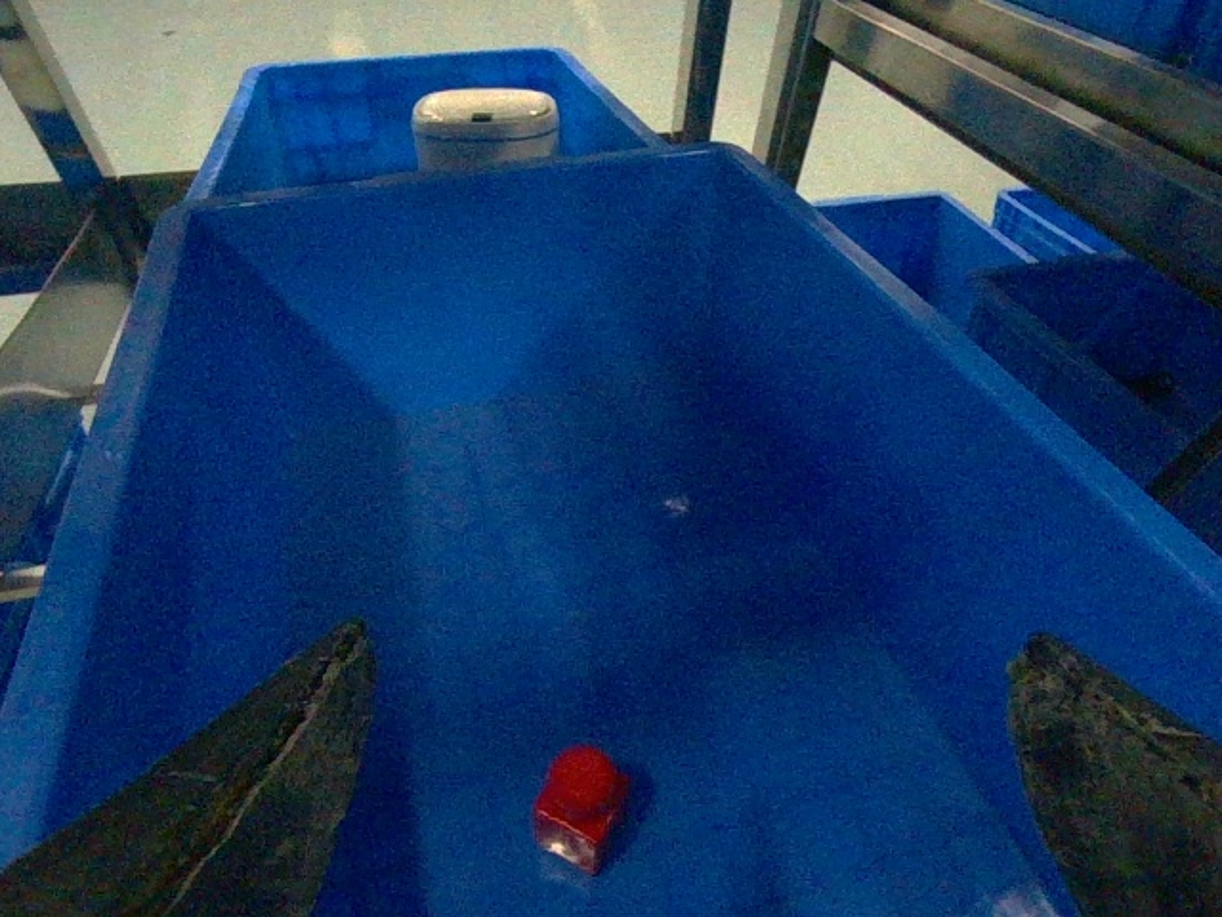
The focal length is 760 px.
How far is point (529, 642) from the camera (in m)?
0.42
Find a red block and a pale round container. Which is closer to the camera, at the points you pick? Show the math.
Red block: at (577, 805), depth ≈ 30.1 cm
Pale round container: at (487, 128), depth ≈ 68.1 cm
Compare the depths: 30.1 < 68.1
Closer to the camera: red block
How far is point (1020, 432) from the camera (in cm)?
28.8
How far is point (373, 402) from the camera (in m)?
0.54
